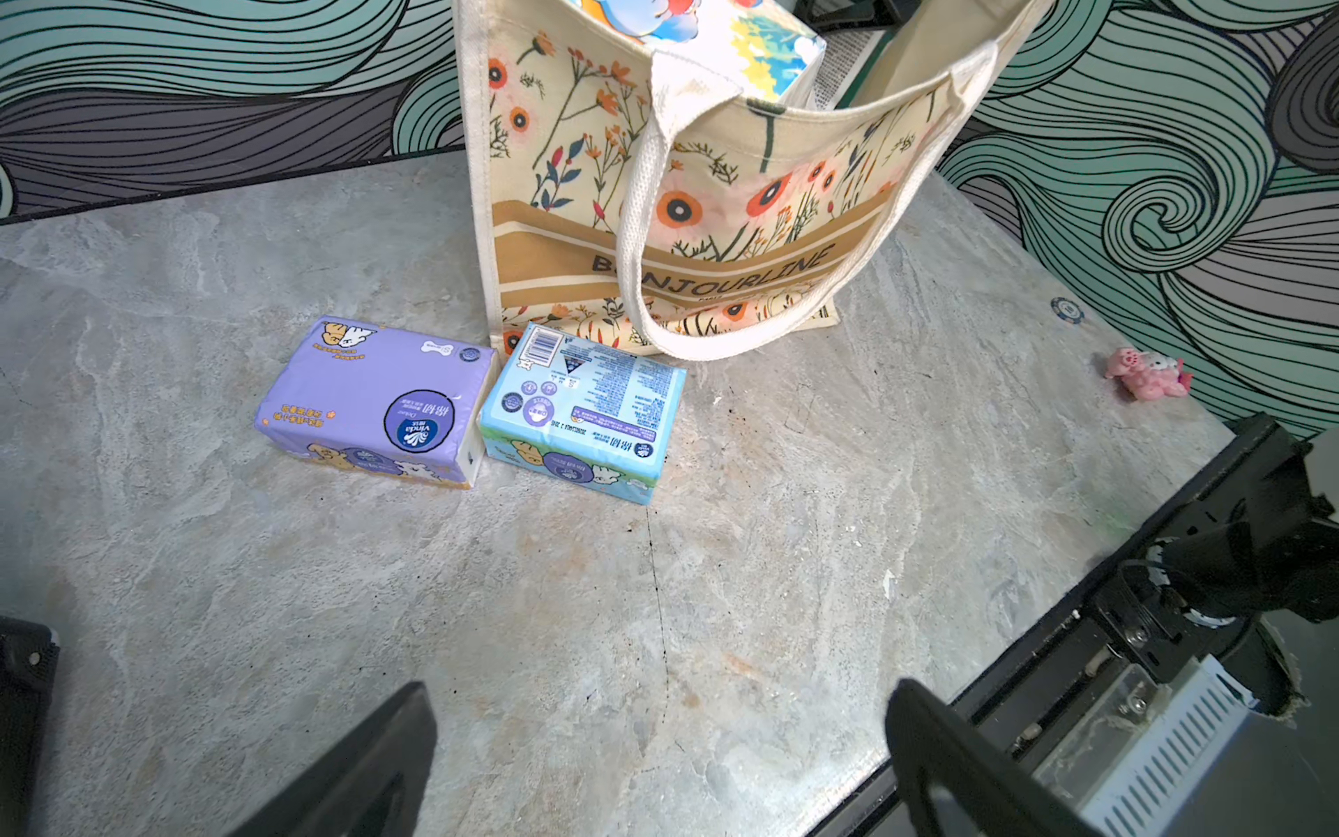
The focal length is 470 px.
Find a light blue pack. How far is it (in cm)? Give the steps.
Position in the image: (583, 402)
Endpoints: (496, 385), (669, 439)
Size in the image = sqrt((669 - 496)**2 + (439 - 385)**2) = 181 px
Actual size ~ 13.5 cm
Distance = focal length * actual size / size in the image = 470 * 13.5 / 181 = 35.1 cm
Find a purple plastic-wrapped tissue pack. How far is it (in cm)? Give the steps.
Position in the image: (374, 399)
Endpoints: (277, 380), (476, 420)
Size in the image = sqrt((476 - 277)**2 + (420 - 380)**2) = 203 px
Actual size ~ 14.1 cm
Distance = focal length * actual size / size in the image = 470 * 14.1 / 203 = 32.6 cm
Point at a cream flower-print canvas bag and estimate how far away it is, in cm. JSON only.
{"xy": [681, 210], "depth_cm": 29.3}
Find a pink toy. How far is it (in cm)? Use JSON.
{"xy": [1155, 376], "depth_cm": 51.1}
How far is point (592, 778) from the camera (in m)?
0.29
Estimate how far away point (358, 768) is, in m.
0.07
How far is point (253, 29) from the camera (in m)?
0.45
